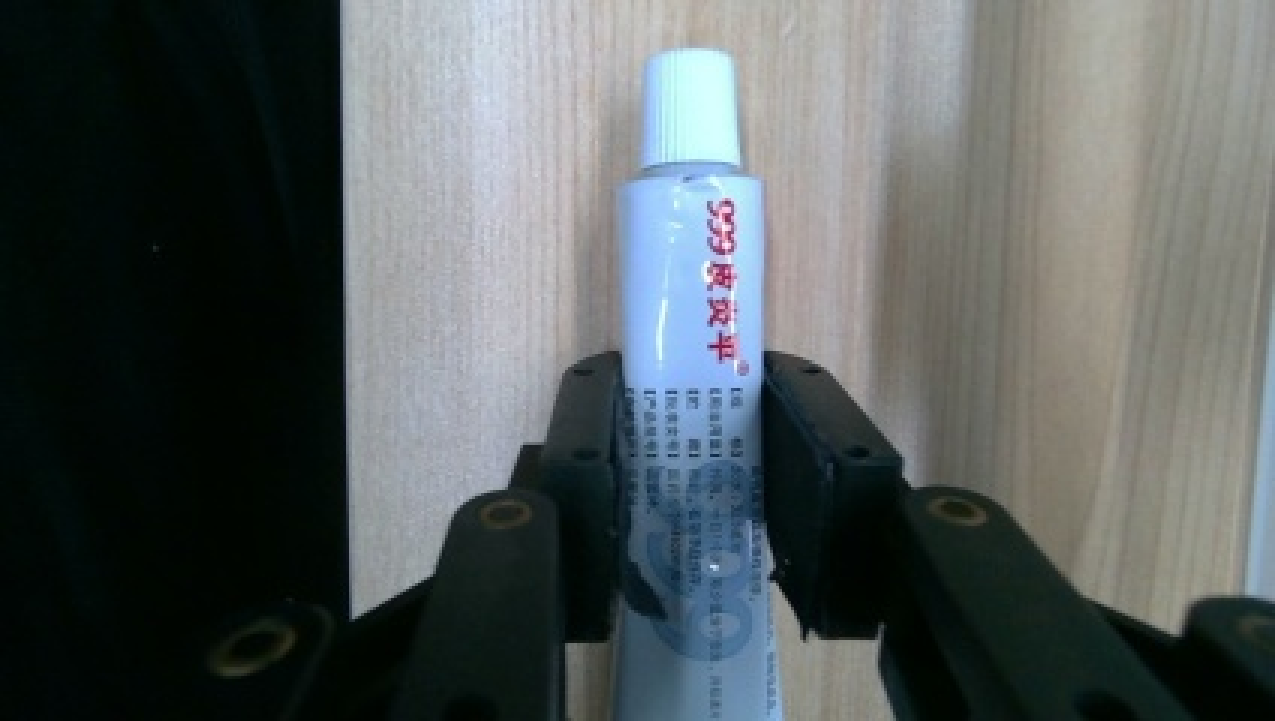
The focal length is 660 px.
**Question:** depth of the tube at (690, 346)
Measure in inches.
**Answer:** The camera is 3 inches from the tube at (690, 346).

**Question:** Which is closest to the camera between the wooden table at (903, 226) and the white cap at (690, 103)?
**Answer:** Should be the white cap.

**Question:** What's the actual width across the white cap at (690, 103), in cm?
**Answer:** 1 centimeter or so.

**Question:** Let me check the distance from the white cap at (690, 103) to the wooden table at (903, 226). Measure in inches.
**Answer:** About 2 inches.

